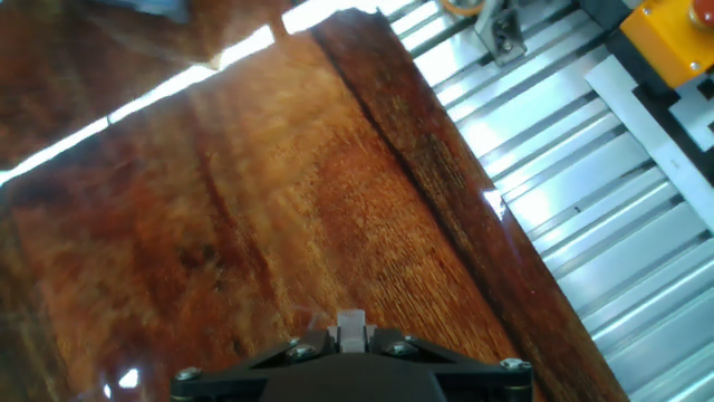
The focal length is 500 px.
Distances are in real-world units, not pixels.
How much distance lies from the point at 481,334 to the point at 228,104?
0.323 metres

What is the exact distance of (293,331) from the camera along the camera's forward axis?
1.495ft

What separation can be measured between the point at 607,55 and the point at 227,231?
1.336 feet

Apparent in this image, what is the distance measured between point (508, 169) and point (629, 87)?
14.4 cm

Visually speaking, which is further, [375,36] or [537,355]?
[375,36]

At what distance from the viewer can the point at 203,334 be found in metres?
0.457

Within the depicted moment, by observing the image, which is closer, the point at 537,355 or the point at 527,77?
the point at 537,355

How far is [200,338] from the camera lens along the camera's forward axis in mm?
456

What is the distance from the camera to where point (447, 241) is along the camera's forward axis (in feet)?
1.534

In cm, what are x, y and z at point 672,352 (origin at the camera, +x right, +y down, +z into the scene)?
(27.7, 13.9, 44.9)

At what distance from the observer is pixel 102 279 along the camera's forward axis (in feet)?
1.534

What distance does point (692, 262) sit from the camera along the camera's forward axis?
46.3 centimetres

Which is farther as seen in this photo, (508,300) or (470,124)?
(470,124)

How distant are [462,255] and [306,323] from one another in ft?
0.511

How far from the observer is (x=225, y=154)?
19.15 inches

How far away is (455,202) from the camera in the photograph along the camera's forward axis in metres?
0.474

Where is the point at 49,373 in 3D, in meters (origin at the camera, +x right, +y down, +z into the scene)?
(-0.279, 0.159, 0.453)

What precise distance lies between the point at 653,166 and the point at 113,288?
1.694 feet

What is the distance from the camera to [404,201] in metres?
0.475

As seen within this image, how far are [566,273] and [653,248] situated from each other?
0.084 m

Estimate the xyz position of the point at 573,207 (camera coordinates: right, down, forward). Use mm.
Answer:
(199, 10, 473)
